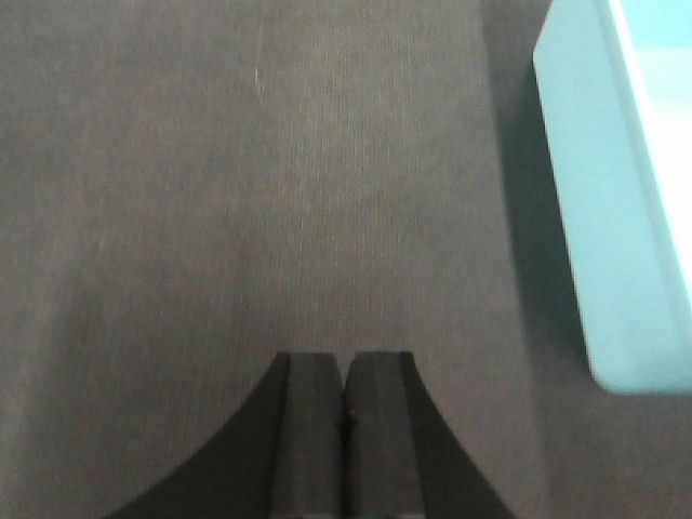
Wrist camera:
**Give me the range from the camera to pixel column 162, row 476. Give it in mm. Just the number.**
248

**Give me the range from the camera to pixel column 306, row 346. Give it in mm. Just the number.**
274

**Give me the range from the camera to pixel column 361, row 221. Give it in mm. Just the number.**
303

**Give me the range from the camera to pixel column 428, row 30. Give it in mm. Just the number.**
362

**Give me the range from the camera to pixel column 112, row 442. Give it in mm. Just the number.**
252

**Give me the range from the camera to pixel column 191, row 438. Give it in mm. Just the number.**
255

